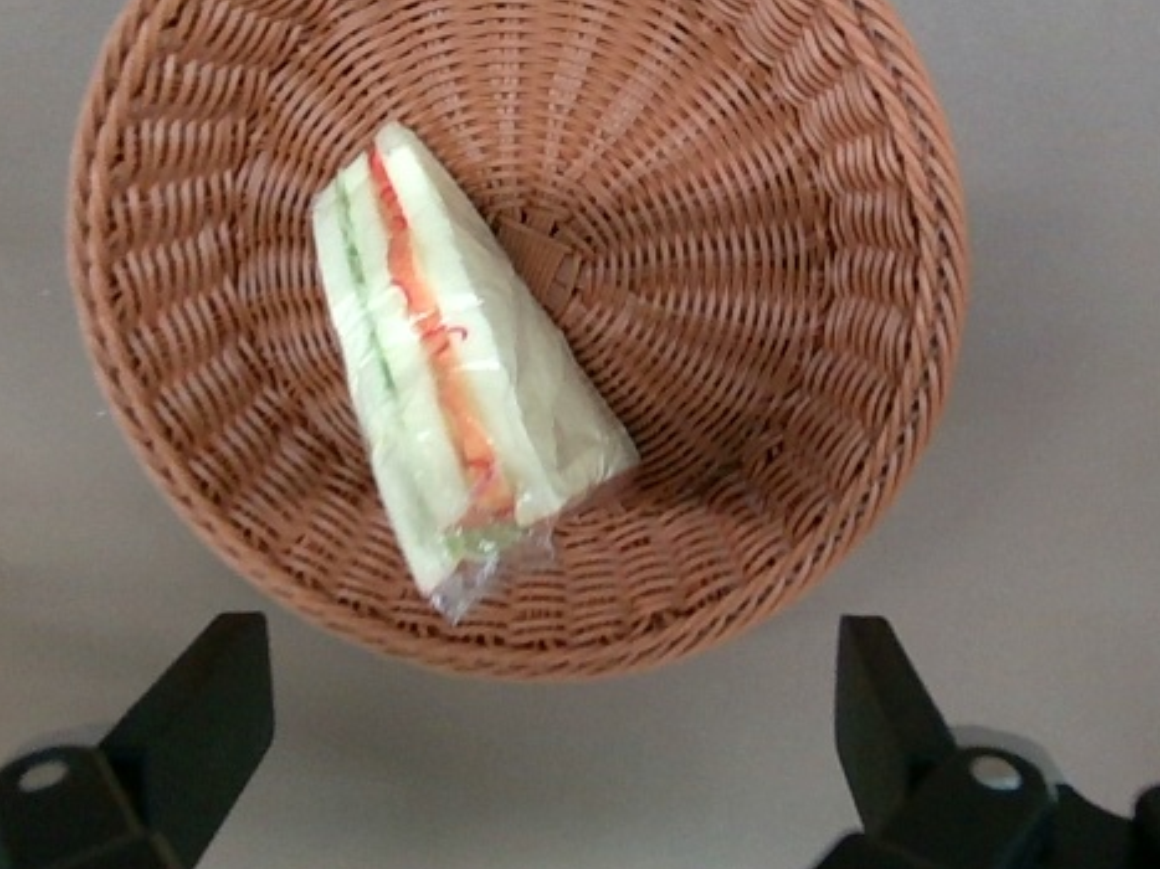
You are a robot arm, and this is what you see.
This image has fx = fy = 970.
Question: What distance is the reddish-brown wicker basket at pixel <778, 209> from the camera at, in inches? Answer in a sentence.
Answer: The camera sees the reddish-brown wicker basket at pixel <778, 209> at a depth of 13.4 in.

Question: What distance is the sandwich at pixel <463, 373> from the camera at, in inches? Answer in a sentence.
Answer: The camera sees the sandwich at pixel <463, 373> at a depth of 10.8 in.

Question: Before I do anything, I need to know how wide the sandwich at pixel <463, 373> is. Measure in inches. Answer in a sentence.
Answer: The real width of the sandwich at pixel <463, 373> is roughly 2.6 in.

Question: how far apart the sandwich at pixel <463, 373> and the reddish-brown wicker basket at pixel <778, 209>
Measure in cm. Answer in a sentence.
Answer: The direct distance between the sandwich at pixel <463, 373> and the reddish-brown wicker basket at pixel <778, 209> works out to 13.1 cm.

